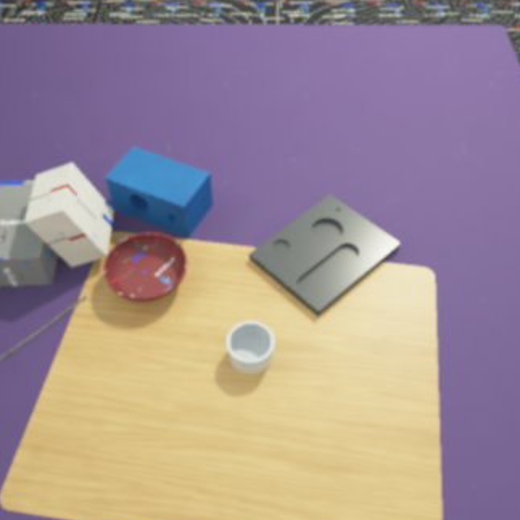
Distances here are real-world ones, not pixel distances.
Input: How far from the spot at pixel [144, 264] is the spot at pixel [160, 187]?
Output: 0.090 m.
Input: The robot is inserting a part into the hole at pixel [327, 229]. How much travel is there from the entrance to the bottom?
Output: 0.006 m.
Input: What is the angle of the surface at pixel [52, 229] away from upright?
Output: 0°.
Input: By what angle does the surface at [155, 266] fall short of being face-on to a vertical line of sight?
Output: 0°.
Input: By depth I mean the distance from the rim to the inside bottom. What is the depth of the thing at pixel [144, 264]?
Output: 0.020 m.
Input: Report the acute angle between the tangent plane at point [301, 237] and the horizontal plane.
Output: 0°.
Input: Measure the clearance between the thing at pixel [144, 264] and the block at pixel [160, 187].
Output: 0.026 m.
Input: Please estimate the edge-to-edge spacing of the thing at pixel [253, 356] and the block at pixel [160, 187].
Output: 0.149 m.
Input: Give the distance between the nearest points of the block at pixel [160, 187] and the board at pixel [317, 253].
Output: 0.078 m.
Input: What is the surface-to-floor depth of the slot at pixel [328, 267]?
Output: 0.006 m.
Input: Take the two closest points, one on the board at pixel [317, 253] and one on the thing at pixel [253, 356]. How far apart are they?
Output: 0.060 m.
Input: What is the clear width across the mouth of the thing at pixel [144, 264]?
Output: 0.087 m.
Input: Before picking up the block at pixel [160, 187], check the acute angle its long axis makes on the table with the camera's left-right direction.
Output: 26°.
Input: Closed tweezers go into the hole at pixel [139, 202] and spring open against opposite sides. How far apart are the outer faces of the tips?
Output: 0.027 m.
